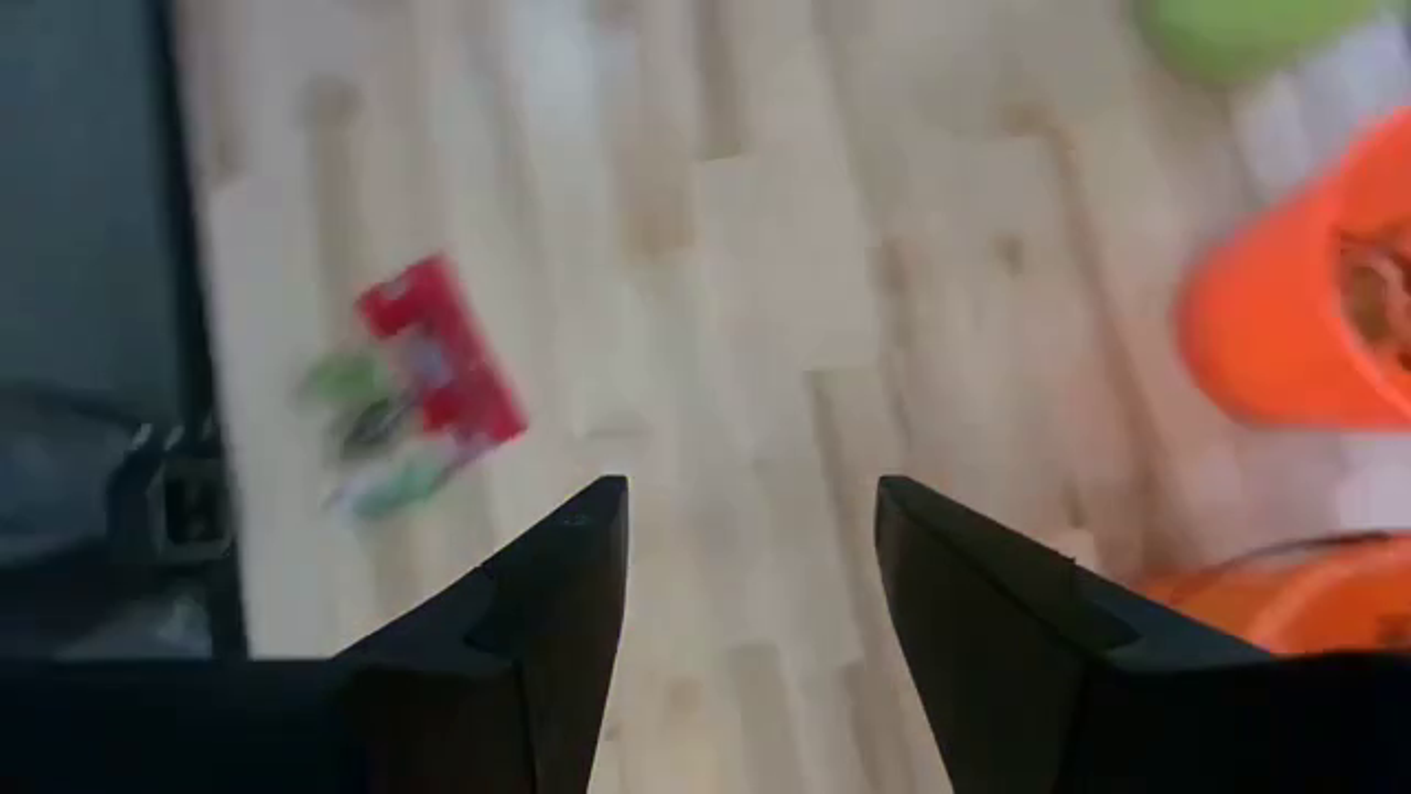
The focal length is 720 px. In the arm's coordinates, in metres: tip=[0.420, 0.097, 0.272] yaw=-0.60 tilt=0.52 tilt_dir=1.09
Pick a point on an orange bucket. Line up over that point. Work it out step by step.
Orange bucket: pixel (1290, 365)
Going straight down, the gripper lands at: (756, 510)
Error right in the picture: about 0.234 m
Error up in the picture: about 0.063 m
Picture right, in the arm's axes = (cos(yaw), sin(yaw)) = (cos(-0.60), sin(-0.60)) = (0.825, -0.565)
Picture up, in the arm's axes = (-sin(yaw), cos(yaw)) = (0.565, 0.825)
Move = error right * picture right + error up * picture up = 0.234 * (0.825, -0.565) + 0.063 * (0.565, 0.825) = (0.229, -0.080) m
Target = tip + move = (0.420, 0.097) + (0.229, -0.080) = (0.649, 0.017) m
Distance to move = sqrt(0.229^2 + (-0.080)^2) = 0.243 m
Lined up to begin with (within 0.02 m)? 0.243 >= 0.02, so no
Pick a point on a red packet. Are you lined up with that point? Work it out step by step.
Red packet: pixel (413, 309)
Going straight down, the gripper lands at: (756, 510)
Error right in the picture: about -0.189 m
Error up in the picture: about 0.108 m
Picture right, in the arm's axes = (cos(yaw), sin(yaw)) = (cos(-0.60), sin(-0.60)) = (0.825, -0.565)
Picture up, in the arm's axes = (-sin(yaw), cos(yaw)) = (0.565, 0.825)
Move = error right * picture right + error up * picture up = -0.189 * (0.825, -0.565) + 0.108 * (0.565, 0.825) = (-0.095, 0.196) m
Target = tip + move = (0.420, 0.097) + (-0.095, 0.196) = (0.325, 0.293) m
Distance to move = sqrt((-0.095)^2 + 0.196^2) = 0.218 m
Lined up (within 0.02 m)? 0.218 >= 0.02, so no
